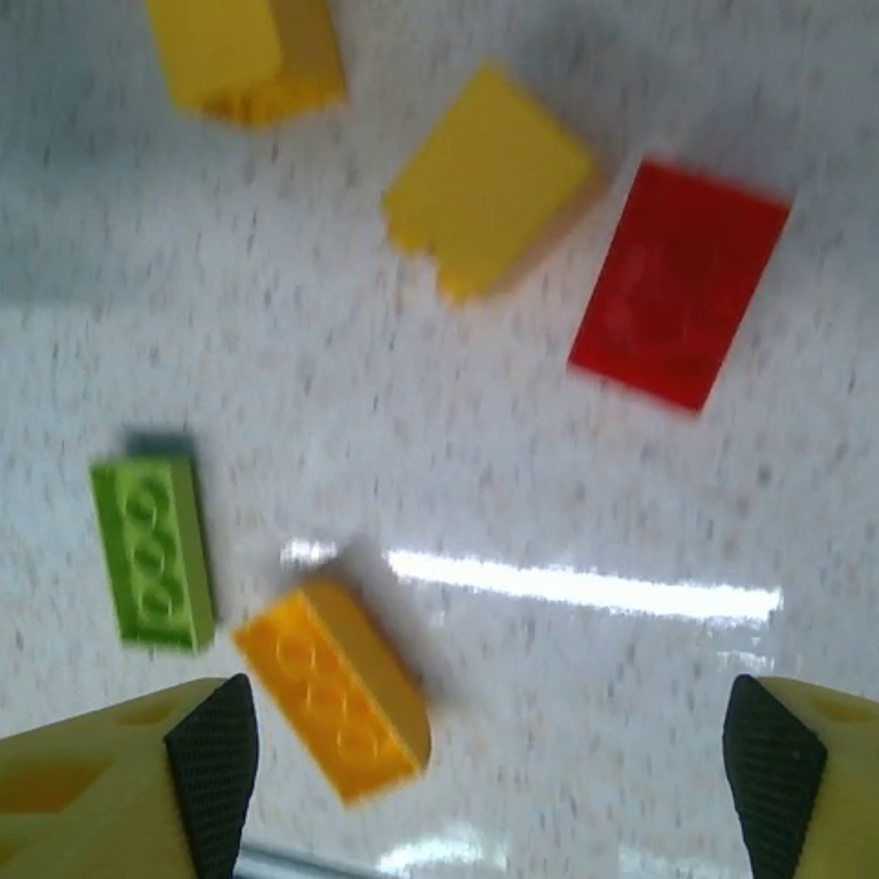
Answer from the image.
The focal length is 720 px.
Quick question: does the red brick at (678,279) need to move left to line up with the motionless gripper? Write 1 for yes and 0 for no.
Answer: 1
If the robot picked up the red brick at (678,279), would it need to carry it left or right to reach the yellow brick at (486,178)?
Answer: left
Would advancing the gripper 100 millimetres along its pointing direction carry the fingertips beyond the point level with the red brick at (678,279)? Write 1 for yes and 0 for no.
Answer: 1
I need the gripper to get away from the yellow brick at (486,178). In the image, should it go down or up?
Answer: down
